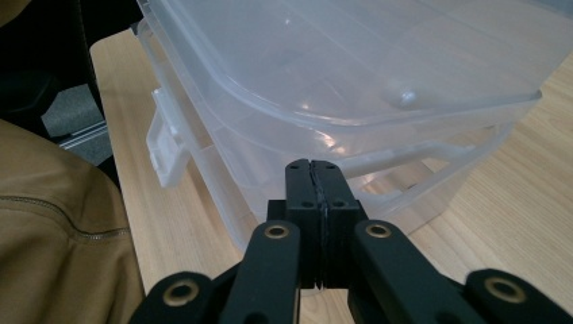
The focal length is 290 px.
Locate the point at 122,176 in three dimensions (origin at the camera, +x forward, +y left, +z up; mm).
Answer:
(329, 184, -16)

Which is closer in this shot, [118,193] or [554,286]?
[554,286]

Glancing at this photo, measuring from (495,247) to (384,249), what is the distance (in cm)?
22.5

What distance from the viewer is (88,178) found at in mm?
357

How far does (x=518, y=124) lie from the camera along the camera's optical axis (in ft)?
0.968

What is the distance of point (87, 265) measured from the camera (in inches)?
11.32

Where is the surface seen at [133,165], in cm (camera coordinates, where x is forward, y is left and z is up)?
(33.6, 17.5, -0.4)

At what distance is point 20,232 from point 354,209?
286 millimetres

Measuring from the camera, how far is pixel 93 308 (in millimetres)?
262

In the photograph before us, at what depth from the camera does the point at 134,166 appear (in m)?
0.334

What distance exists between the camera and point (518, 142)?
284 millimetres

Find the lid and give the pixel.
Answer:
(352, 61)

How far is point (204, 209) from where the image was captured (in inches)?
11.30

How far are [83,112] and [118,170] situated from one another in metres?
1.364

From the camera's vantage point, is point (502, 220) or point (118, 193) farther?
point (118, 193)

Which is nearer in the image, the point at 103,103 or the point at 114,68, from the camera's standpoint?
the point at 103,103

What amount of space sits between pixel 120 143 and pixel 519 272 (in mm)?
416

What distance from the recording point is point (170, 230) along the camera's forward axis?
0.915ft
